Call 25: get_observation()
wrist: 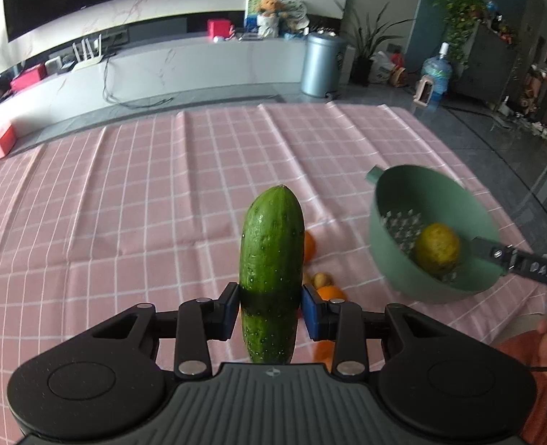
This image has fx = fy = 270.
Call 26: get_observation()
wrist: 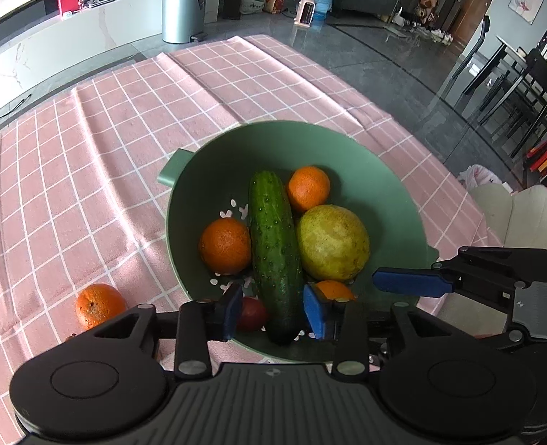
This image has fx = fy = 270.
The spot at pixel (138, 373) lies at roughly 0.05 metres from the camera.
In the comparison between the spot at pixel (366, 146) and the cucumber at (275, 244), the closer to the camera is the cucumber at (275, 244).
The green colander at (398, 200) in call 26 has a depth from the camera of 0.22 metres.
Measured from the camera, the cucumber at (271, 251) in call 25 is 0.12 metres away.
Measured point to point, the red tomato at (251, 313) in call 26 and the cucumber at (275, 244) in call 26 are 0.06 metres apart.
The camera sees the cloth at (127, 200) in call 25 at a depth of 0.35 metres.
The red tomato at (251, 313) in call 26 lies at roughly 0.17 metres from the camera.
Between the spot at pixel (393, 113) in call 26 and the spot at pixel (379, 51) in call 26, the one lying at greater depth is the spot at pixel (379, 51) in call 26.
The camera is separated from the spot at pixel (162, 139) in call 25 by 0.45 metres.
